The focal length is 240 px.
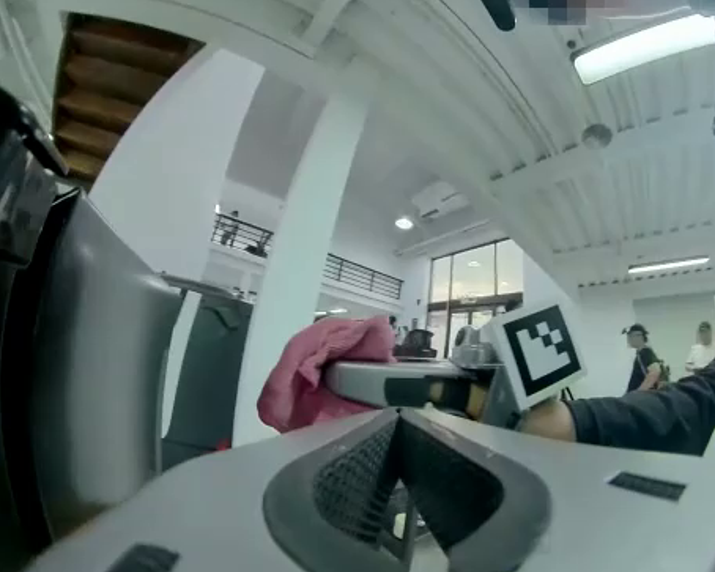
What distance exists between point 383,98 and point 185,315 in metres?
1.702

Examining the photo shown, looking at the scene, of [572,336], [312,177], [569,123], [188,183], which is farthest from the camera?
[188,183]

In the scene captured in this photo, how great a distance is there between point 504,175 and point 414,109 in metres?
1.082

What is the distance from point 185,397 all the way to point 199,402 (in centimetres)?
7.2

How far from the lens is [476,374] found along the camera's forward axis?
0.498 ft

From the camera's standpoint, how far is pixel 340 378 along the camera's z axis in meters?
0.169

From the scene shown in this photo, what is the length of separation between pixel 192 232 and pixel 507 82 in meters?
3.376

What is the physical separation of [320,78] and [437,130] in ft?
2.999

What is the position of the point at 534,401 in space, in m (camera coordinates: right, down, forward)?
(0.115, 0.077, 0.121)

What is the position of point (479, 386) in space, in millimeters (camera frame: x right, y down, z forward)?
(86, 73, 149)

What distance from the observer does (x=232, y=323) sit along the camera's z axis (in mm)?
1161

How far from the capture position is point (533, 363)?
12.9 cm

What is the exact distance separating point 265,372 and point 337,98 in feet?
4.503

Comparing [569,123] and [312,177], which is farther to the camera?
[569,123]

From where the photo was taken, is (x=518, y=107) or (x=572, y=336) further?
(x=518, y=107)

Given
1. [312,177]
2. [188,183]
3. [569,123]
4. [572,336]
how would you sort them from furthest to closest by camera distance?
[188,183] > [569,123] > [312,177] > [572,336]

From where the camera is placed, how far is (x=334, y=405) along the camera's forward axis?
16.9 cm

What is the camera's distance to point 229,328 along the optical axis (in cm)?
115.5

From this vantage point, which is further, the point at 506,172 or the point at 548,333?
the point at 506,172

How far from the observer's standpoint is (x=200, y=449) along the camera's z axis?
948mm

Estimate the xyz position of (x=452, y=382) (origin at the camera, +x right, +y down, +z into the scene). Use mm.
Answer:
(66, 69, 153)

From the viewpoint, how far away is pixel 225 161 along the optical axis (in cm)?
283.9

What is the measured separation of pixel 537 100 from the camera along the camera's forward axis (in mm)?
1111
